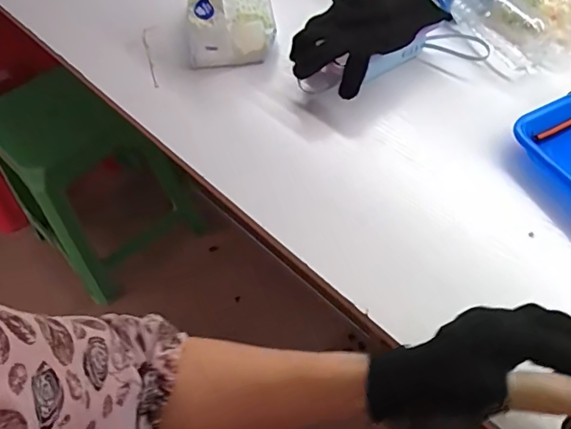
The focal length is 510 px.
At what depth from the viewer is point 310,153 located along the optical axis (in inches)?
25.47

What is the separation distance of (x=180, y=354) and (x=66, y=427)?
0.347ft

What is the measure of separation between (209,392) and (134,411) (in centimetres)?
5.3

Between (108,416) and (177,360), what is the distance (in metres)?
0.066

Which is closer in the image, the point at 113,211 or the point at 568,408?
the point at 568,408

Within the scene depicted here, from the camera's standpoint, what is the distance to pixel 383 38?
552 mm

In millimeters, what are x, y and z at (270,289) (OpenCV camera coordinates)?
(-37, 202, 1369)

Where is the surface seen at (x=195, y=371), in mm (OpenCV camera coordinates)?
(-60, 107, 351)

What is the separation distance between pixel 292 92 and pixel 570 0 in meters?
0.344

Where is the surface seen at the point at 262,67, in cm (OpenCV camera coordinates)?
(-2.6, -17.5, 62.8)

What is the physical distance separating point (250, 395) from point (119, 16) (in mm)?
1096

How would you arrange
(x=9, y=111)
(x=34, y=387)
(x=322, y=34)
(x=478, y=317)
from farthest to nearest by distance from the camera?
(x=9, y=111) > (x=322, y=34) > (x=478, y=317) > (x=34, y=387)

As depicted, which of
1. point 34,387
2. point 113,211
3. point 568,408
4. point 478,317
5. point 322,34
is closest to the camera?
point 34,387

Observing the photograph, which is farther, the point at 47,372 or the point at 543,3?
the point at 543,3

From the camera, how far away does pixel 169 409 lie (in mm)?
344

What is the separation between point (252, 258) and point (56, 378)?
111.1 centimetres

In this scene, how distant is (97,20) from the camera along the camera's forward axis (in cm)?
124.8

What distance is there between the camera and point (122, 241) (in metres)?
1.185

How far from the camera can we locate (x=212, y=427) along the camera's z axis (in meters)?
0.354

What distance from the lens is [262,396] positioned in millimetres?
352

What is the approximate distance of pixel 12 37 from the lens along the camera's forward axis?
4.017 feet

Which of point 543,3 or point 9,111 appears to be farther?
point 9,111

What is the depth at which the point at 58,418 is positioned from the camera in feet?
0.810
